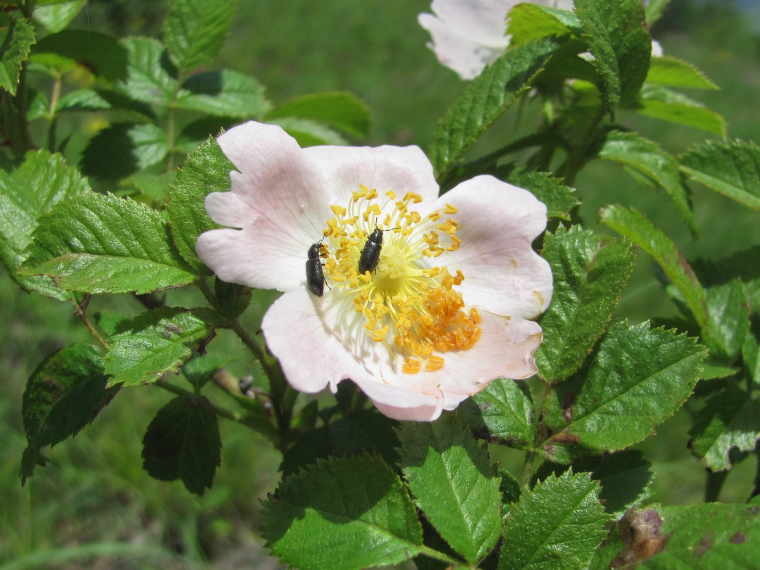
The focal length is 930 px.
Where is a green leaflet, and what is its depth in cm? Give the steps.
Pixel: (106, 247)
Endpoints: (32, 236), (181, 257)
Size in the image = sqrt((181 - 32)^2 + (257 - 236)^2) = 150 px
Real size ≈ 2.0 cm
Distance from the camera = focal length * real size / size in the image = 930 * 2.0 / 150 = 12.4 cm
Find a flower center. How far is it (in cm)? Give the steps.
Pixel: (399, 277)
Endpoints: (354, 193), (442, 366)
Size in the image = sqrt((442 - 354)^2 + (366 - 193)^2) = 194 px
Real size ≈ 3.0 cm
Distance from the camera = focal length * real size / size in the image = 930 * 3.0 / 194 = 14.4 cm
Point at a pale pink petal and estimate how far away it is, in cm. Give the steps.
Pixel: (499, 247)
Endpoints: (481, 175), (519, 316)
Size in the image = sqrt((519 - 481)^2 + (316 - 175)^2) = 146 px
Real size ≈ 2.1 cm
Distance from the camera = focal length * real size / size in the image = 930 * 2.1 / 146 = 13.4 cm
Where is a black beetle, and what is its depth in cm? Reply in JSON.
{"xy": [315, 270], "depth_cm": 13.2}
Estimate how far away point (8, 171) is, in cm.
13.7
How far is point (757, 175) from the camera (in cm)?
15.7
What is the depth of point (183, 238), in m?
0.12
